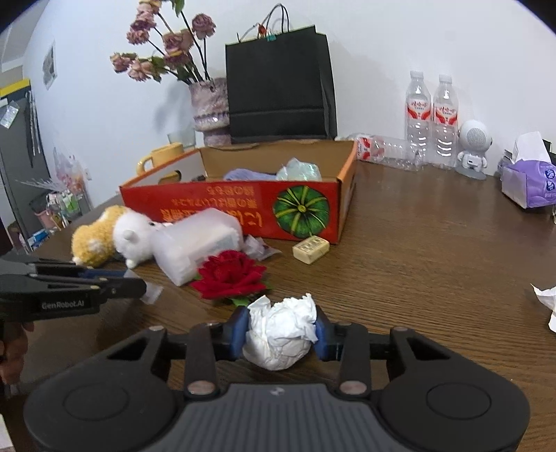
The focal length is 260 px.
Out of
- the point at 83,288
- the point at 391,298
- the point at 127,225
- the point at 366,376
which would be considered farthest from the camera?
the point at 127,225

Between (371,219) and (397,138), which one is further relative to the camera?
(397,138)

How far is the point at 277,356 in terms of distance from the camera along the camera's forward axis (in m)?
0.121

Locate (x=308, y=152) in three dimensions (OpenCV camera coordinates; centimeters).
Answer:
(5.4, -17.7, 44.0)

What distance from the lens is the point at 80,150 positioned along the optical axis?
1.253 meters

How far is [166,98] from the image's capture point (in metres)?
0.786

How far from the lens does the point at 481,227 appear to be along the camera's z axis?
274mm

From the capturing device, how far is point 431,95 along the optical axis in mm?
441

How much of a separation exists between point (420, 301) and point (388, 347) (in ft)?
0.429

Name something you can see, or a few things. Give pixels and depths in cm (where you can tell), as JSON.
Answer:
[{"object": "yellow-and-white plush toy", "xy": [108, 238], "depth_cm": 27.3}, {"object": "open red cardboard box", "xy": [243, 209], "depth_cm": 28.3}, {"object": "purple tissue pack", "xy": [528, 181]}, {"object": "crumpled white paper ball", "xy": [280, 334], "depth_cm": 11.7}, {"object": "frosted plastic tub", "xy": [196, 245], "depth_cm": 23.3}, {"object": "small beige block", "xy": [310, 249], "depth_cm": 25.0}]

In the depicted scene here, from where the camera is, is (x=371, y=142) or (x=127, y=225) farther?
(x=371, y=142)

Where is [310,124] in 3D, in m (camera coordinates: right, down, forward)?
(0.070, -0.281, 0.527)

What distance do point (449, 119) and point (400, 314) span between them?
496 mm

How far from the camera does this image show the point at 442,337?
156 mm

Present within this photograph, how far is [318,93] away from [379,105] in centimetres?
17.2

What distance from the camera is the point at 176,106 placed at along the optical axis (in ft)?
2.579

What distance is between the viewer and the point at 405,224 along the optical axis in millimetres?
295

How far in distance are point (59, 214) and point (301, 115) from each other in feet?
5.949
